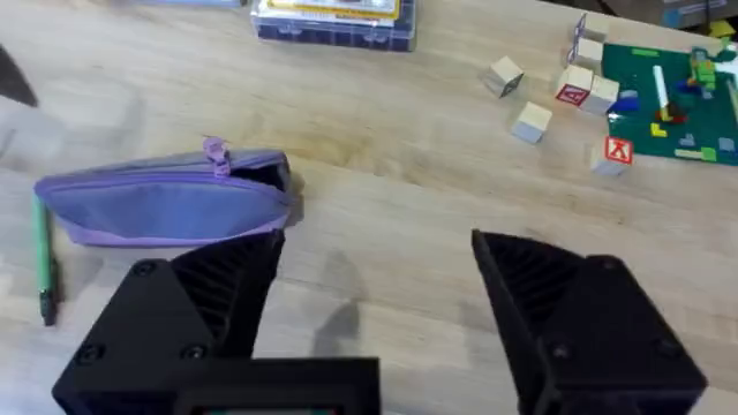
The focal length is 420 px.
1. how long is the bag at 162,208
22.3 centimetres.
2. Range to the bag at 162,208?
37.2 centimetres.
